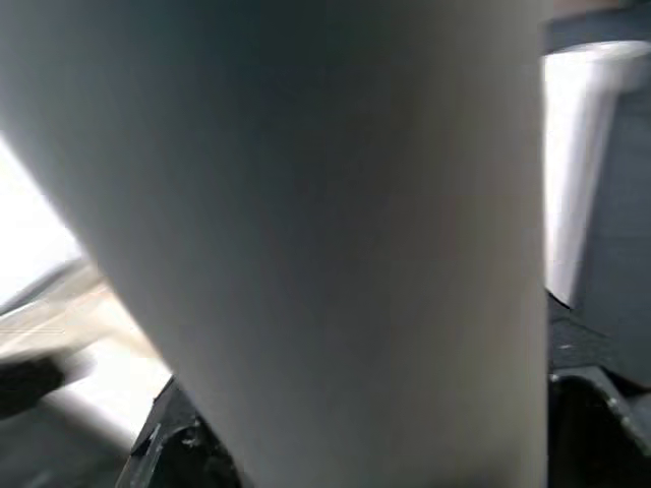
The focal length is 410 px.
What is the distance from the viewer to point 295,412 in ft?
0.208

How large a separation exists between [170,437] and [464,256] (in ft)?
0.176

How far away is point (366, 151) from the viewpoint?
2.00 inches

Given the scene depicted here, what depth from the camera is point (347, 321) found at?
0.056 meters

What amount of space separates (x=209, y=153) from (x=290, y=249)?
0.59 inches

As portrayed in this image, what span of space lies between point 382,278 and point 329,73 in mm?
27

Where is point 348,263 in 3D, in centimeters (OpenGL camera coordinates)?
(0.3, -0.3, -5.4)

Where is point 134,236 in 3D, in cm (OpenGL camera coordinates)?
(-2.6, 0.0, -5.7)

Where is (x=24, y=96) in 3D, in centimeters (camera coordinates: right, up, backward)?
(-4.0, 1.9, -5.5)

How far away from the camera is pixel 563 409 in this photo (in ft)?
0.214

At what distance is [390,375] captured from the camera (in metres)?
0.063

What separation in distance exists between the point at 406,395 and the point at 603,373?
3.0cm

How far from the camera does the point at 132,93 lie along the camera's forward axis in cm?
4.8

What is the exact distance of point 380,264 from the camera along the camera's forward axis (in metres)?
0.055

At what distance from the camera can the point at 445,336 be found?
63mm

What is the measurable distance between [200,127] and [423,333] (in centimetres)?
4.3

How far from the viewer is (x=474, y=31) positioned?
54mm

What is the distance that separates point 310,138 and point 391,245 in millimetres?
18
